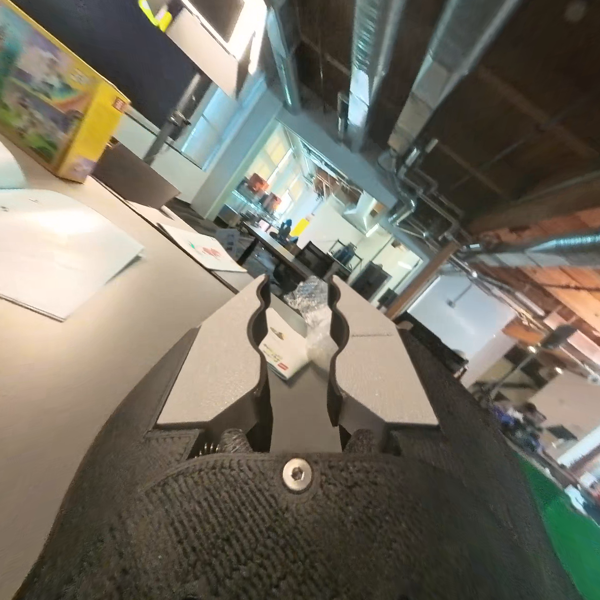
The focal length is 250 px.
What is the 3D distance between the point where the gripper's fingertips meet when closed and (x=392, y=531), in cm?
12.4

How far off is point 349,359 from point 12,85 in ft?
1.797

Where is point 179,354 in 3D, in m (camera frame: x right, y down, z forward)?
(-0.040, 0.018, 0.084)

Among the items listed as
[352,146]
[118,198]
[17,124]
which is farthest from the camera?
[352,146]

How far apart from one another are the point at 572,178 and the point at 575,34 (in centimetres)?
132.1

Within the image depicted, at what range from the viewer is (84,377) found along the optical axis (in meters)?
0.149

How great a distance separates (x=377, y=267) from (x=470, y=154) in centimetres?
276.9

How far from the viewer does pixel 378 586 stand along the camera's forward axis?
3.8cm

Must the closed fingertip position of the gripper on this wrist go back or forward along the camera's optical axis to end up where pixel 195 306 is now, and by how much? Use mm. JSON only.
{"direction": "forward", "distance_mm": 154}

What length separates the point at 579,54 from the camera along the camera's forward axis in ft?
6.664

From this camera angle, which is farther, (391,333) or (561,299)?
(561,299)

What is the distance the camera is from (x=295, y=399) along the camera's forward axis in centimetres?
28.2

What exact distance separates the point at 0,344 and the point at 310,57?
5.185 m

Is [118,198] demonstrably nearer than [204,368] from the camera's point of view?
No

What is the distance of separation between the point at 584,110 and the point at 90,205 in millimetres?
3710

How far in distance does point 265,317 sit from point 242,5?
59.9cm

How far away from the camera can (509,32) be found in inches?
85.66

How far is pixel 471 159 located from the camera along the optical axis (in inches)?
136.25

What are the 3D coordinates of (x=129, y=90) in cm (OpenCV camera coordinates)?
(-103.5, -127.4, 152.8)

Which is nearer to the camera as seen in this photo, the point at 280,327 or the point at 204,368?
the point at 204,368

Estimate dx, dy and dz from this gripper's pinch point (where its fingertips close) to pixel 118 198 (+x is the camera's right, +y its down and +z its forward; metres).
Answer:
(-0.313, -0.161, 0.281)

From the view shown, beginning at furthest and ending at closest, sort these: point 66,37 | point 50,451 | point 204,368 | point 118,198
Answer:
point 66,37 > point 118,198 > point 50,451 > point 204,368

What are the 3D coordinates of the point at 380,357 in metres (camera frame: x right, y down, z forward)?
(0.026, 0.019, 0.082)

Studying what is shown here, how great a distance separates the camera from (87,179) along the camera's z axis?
1.348 ft

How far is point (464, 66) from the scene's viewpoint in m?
2.091

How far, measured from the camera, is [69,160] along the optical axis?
343 millimetres

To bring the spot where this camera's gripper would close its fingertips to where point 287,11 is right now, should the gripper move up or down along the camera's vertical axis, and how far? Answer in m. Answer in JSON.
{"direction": "up", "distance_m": 3.313}
